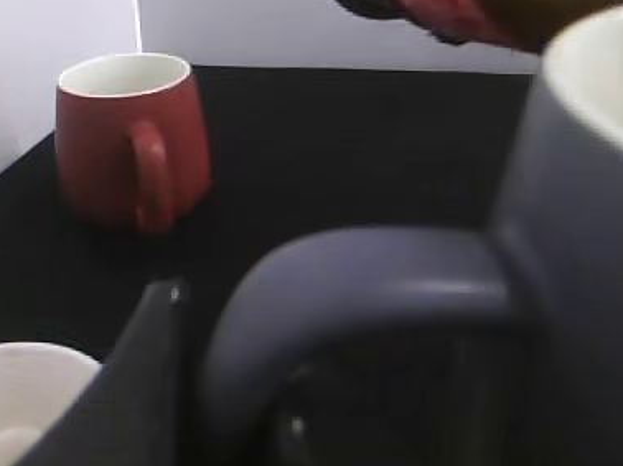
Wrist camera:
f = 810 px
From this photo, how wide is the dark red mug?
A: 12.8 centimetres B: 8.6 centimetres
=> B: 8.6 centimetres
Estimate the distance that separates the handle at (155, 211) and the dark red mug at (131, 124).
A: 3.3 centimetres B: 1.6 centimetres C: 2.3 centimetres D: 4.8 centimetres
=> D: 4.8 centimetres
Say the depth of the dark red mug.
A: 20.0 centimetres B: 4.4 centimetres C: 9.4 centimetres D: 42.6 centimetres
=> D: 42.6 centimetres
